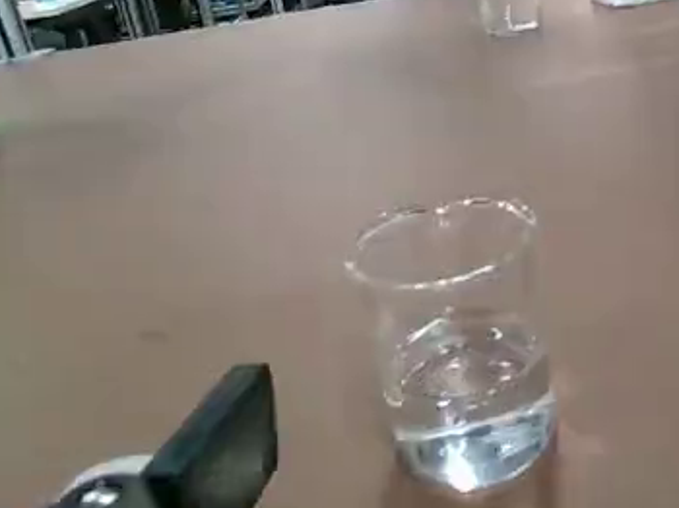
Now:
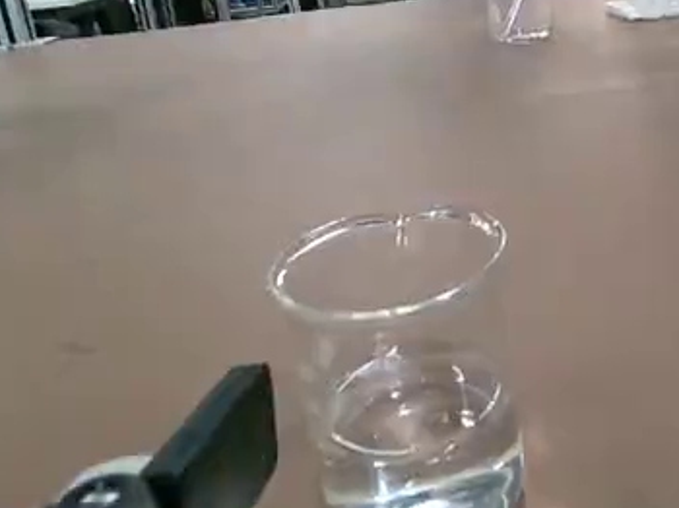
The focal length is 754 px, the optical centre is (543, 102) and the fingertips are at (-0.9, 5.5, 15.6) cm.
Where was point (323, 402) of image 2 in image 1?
[389, 358]
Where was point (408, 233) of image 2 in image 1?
[449, 219]
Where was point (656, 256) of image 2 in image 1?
[652, 229]
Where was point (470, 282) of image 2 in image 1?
[508, 256]
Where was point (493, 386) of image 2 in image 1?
[528, 342]
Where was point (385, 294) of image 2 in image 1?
[436, 269]
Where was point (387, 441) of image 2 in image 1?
[444, 388]
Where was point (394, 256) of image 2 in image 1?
[438, 238]
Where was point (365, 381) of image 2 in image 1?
[420, 341]
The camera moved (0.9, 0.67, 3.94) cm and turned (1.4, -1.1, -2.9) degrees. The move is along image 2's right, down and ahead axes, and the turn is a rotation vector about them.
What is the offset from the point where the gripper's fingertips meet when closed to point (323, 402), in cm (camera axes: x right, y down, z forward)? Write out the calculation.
Same point in image 1: (389, 358)
Lens distortion: small
Without the rotation = (389, 358) rotated by (-1.4, 1.1, 2.9) degrees = (390, 370)
Disparity in x = 390 − 323 = 67 px
Pixels from centre = 390 − 543 = -153 px
Depth = (focal length × move right − pixels from centre × move ahead) / disparity = (754 × 0.9 − (-153) × 3.94) / 67 = (678.6 − (-602.82)) / 67 = 1281.42 / 67 = 19.1 cm
Right of the camera = (x − centre x) × depth / focal length = (323 − 543) × 19.1 / 754 = -5.6 cm
Down from the camera = (y − centre y) × depth / focal length = (402 − 102) × 19.1 / 754 = 7.6 cm
From the fingertips = (right, down, depth) − fingertips = (-5.6, 7.6, 19.1) − (-0.9, 5.5, 15.6) = (-4.7, 2.1, 3.5) cm
If I closed now, would that point be between the fingertips? no
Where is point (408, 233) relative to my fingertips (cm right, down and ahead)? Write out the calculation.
Same point in image 1: (449, 219)
Lens distortion: small
Without the rotation = (449, 219) rotated by (-1.4, 1.1, 2.9) degrees = (457, 233)
Disparity in x = 457 − 408 = 49 px
Pixels from centre = 457 − 543 = -86 px
Depth = (focal length × move right − pixels from centre × move ahead) / disparity = (754 × 0.9 − (-86) × 3.94) / 49 = (678.6 − (-338.84)) / 49 = 1017.44 / 49 = 20.8 cm
Right of the camera = (x − centre x) × depth / focal length = (408 − 543) × 20.8 / 754 = -3.7 cm
Down from the camera = (y − centre y) × depth / focal length = (233 − 102) × 20.8 / 754 = 3.6 cm
From the fingertips = (right, down, depth) − fingertips = (-3.7, 3.6, 20.8) − (-0.9, 5.5, 15.6) = (-2.8, -1.9, 5.2) cm
If I closed now, would that point be between the fingertips? no
